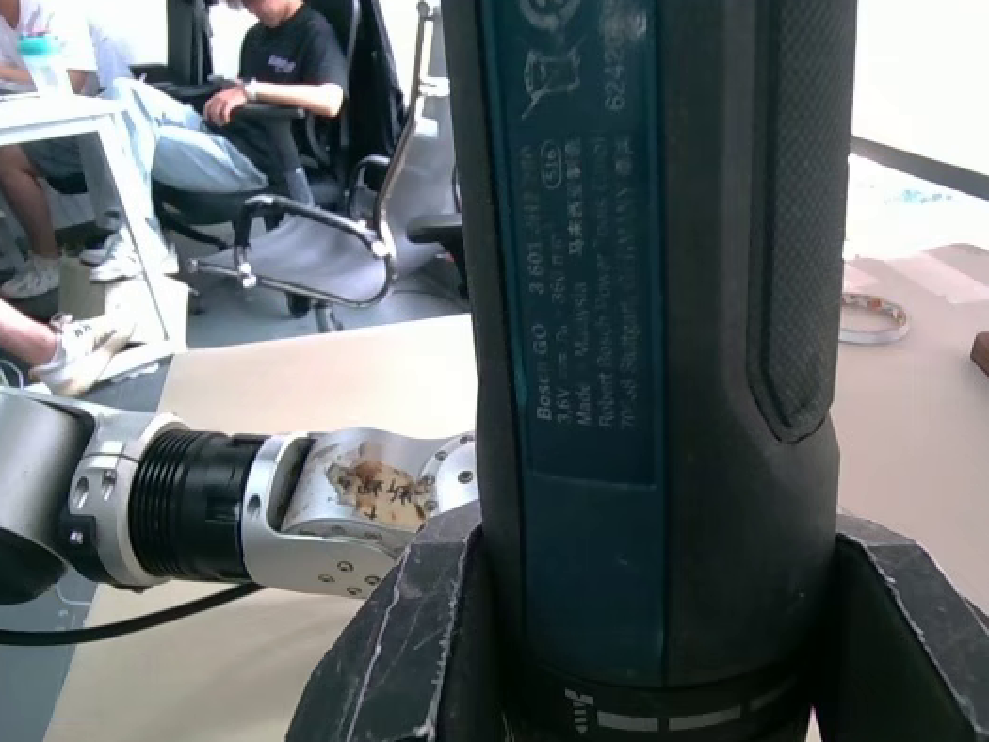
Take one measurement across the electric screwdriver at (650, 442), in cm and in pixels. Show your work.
Physical size ≈ 3.4 cm
Edge pixels: (479, 442), (835, 442)
Size in the image = 835 - 479 = 356 px
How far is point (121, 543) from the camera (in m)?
0.274
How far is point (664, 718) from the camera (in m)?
0.074
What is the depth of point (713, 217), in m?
0.058
